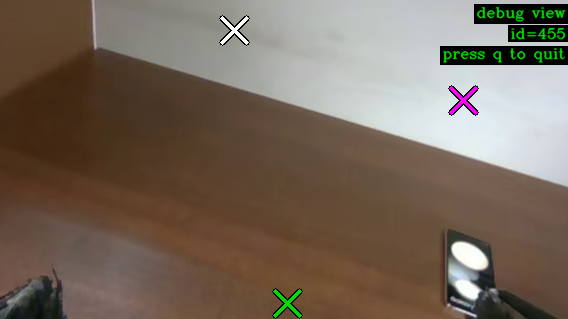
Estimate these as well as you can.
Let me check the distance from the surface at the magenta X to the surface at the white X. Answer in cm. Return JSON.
{"estimate_cm": 48.7}
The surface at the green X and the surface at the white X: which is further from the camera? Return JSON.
{"estimate": "surface at the white X"}
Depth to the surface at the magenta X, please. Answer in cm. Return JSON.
{"estimate_cm": 89.4}
